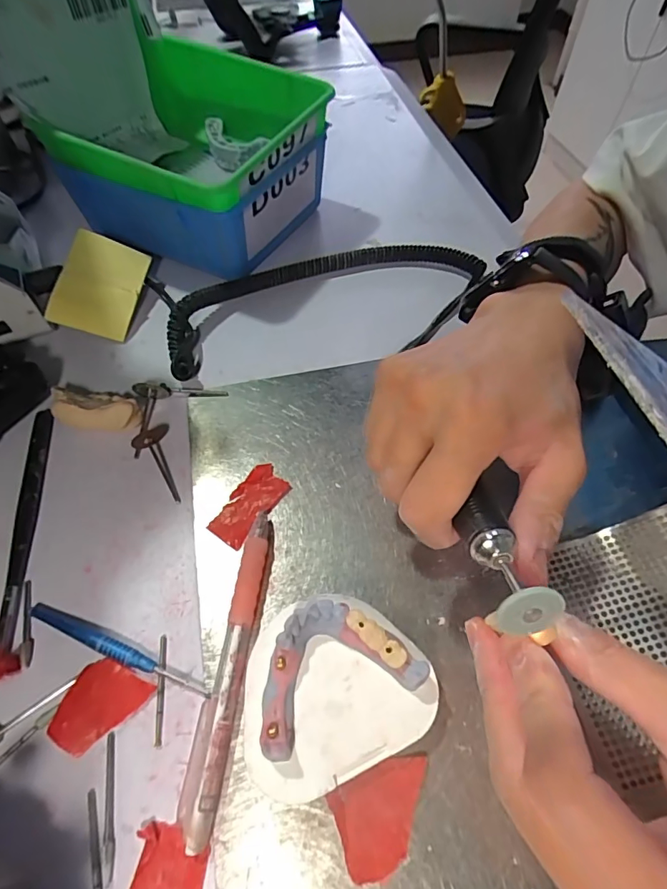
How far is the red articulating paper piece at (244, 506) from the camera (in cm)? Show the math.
Edge pixels: (273, 467), (214, 536)
Actual size across the line of sight ≈ 4.9 cm
Apparent size = √((273 − 214)² + (536 − 467)²) = 91 px
Focal length ≈ 460 px
Depth = focal length × actual size / apparent size = 460 × 4.9 / 91 = 24.8 cm
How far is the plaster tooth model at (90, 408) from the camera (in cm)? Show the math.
Edge pixels: (51, 402), (141, 418)
Actual size across the line of sight ≈ 5.5 cm
Apparent size = √((141 − 51)² + (418 − 402)²) = 91 px
Depth = focal length × actual size / apparent size = 460 × 5.5 / 91 = 27.8 cm
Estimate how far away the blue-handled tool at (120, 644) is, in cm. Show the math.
Edge pixels: (32, 606), (209, 694)
Actual size across the line of sight ≈ 9.1 cm
Apparent size = √((209 − 32)² + (694 − 606)²) = 198 px
Depth = focal length × actual size / apparent size = 460 × 9.1 / 198 = 21.1 cm
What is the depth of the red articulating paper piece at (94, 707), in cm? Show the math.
Edge pixels: (51, 740), (133, 671)
Actual size across the line of sight ≈ 4.7 cm
Apparent size = √((133 − 51)² + (740 − 671)²) = 107 px
Depth = focal length × actual size / apparent size = 460 × 4.7 / 107 = 20.2 cm
